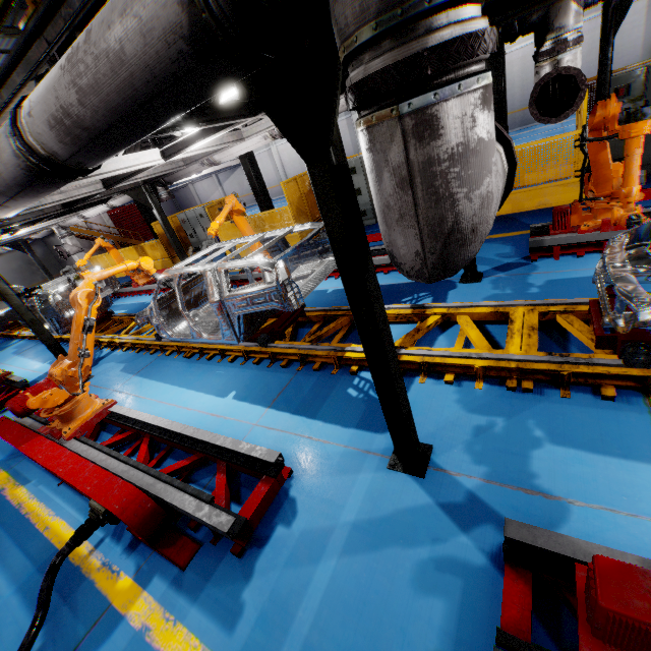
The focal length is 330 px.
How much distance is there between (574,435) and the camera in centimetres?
291

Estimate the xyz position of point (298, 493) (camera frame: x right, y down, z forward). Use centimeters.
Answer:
(-27, 170, 328)

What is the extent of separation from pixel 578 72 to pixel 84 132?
510 cm

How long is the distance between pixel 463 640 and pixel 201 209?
1615 cm

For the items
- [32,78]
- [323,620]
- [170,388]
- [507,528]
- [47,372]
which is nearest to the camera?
[507,528]

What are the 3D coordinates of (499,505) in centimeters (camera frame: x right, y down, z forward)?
(141, 145, 262)

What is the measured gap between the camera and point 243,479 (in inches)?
144

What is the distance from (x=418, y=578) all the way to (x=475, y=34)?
307 cm

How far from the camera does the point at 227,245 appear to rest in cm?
601

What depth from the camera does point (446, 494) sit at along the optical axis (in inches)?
111

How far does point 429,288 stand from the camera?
20.1 feet

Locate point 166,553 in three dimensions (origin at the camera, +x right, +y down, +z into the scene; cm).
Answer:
(-155, 222, 317)

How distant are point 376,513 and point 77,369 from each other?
4775mm

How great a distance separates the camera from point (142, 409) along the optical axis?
18.4 ft

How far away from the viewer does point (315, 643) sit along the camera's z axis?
7.38 ft

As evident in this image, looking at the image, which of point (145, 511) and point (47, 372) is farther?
point (47, 372)

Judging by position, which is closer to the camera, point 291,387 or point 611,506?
point 611,506

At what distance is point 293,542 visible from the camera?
9.46ft

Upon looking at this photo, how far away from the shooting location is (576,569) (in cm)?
186

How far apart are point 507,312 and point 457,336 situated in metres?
0.71

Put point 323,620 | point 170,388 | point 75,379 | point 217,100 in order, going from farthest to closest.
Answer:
point 170,388
point 75,379
point 217,100
point 323,620

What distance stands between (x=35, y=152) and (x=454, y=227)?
9.04ft

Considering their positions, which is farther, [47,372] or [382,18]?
[47,372]
